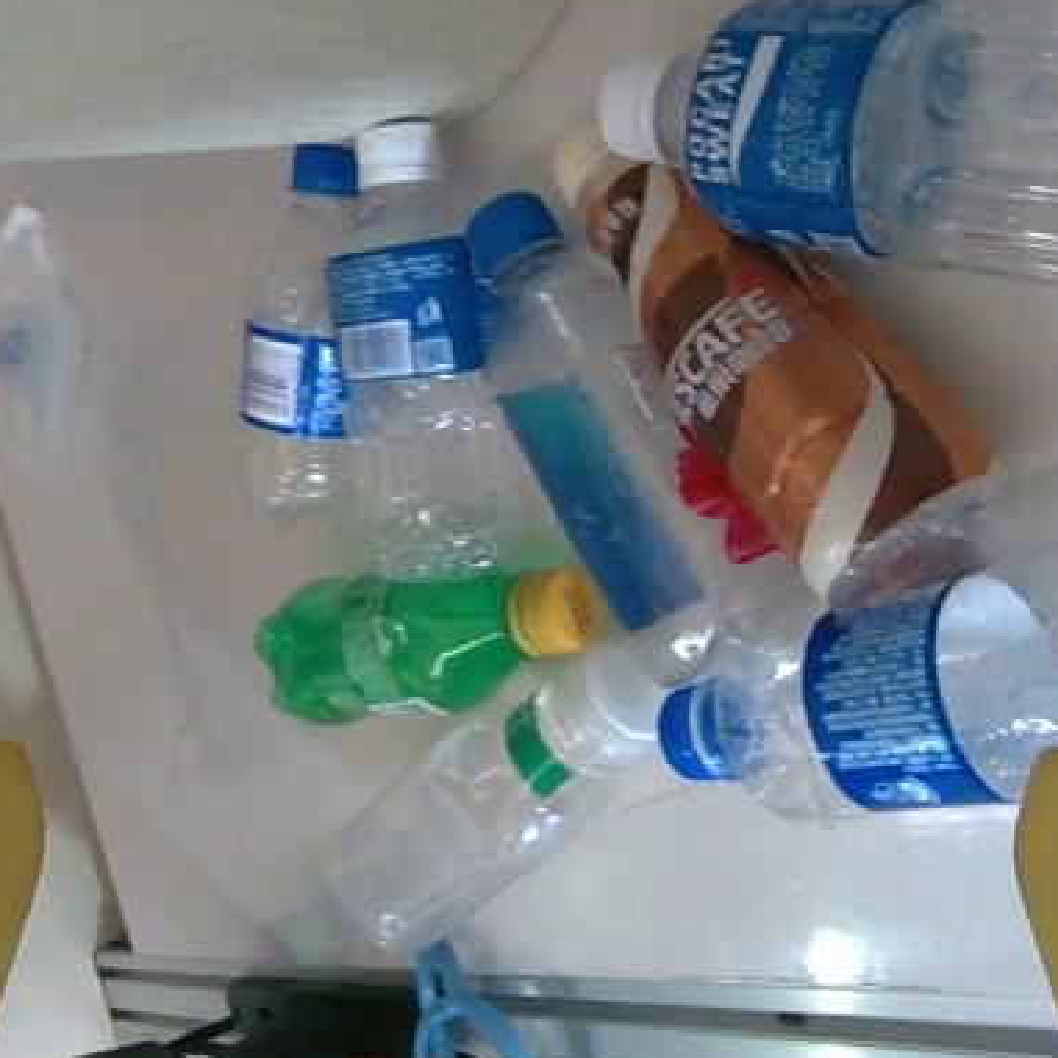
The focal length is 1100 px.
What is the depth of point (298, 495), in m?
0.452
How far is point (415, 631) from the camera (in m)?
0.396
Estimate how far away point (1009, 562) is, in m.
0.288
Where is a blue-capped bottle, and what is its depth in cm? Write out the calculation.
Pixel: (928, 698)
Opposite edges: (933, 589), (962, 803)
Apparent size = sqrt((962 - 933)**2 + (803 - 589)**2) = 216 px
Physical size ~ 5.1 cm
Distance = focal length * physical size / apparent size = 1100 * 5.1 / 216 = 26.0 cm
